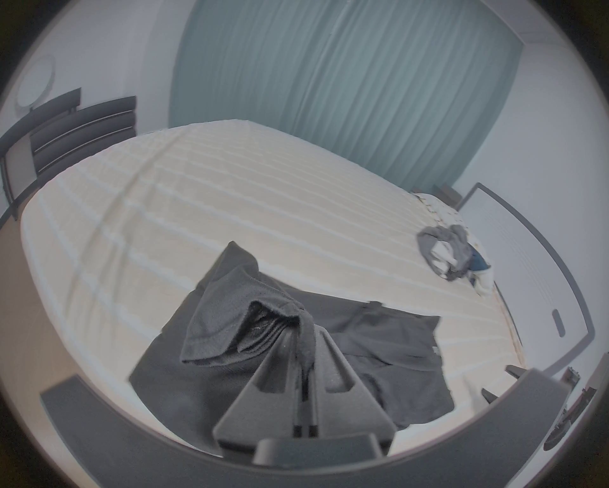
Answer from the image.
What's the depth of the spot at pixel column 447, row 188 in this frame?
130 centimetres.
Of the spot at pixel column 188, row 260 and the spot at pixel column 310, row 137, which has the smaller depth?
The spot at pixel column 188, row 260.
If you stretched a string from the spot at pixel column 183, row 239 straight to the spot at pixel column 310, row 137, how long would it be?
152 centimetres.
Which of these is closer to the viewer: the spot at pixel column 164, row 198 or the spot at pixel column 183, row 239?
The spot at pixel column 183, row 239.
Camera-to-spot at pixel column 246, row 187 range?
39 centimetres.
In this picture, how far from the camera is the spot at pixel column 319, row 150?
102 centimetres.
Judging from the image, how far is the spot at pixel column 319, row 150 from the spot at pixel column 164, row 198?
101 centimetres.
